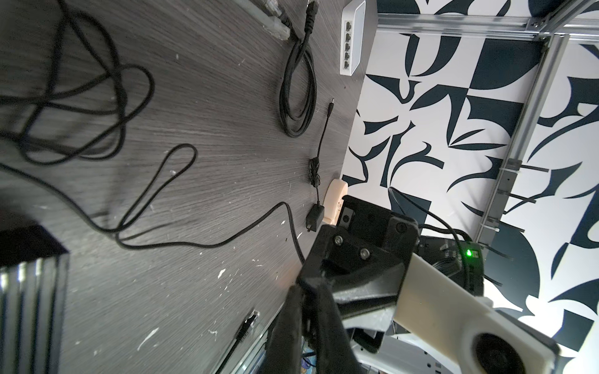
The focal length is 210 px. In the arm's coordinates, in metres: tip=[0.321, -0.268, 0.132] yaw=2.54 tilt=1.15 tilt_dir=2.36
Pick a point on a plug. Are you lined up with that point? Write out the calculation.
Plug: at (314, 216)
Spot straight below the gripper: (134, 217)
Error right in the image ≈ 0.274 m
Error up in the image ≈ -0.242 m
Image right, in the arm's axes = (cos(yaw), sin(yaw)) = (cos(2.54), sin(2.54)) = (-0.824, 0.566)
Image up, in the arm's axes = (-sin(yaw), cos(yaw)) = (-0.566, -0.824)
Move = error right × image right + error up × image up = 0.274 × (-0.824, 0.566) + (-0.242) × (-0.566, -0.824) = (-0.089, 0.354) m
Goal = tip + move = (0.321, -0.268) + (-0.089, 0.354) = (0.232, 0.086) m
Distance to move = √((-0.089)² + 0.354²) = 0.365 m
Lined up (within 0.02 m)? 0.365 ≥ 0.02, so no
